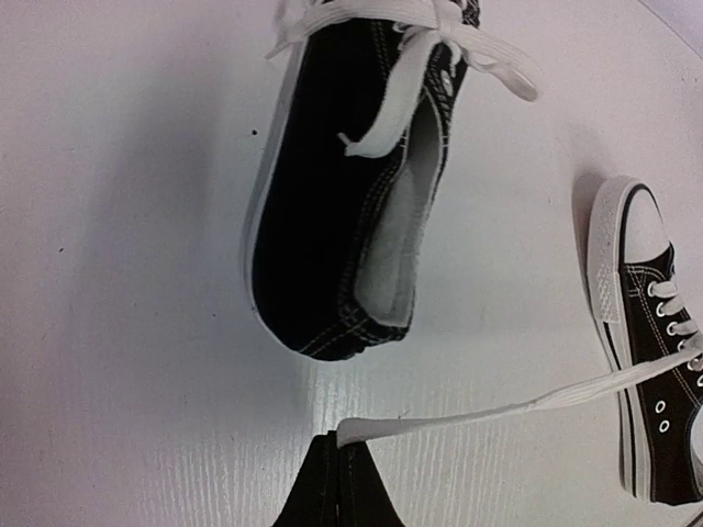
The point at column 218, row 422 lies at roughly 5.7 in from the camera.
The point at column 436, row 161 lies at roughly 4.7 in from the camera.
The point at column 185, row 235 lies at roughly 6.0 in from the camera.
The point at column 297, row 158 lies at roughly 5.2 in from the camera.
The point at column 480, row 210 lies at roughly 7.5 in from the camera.
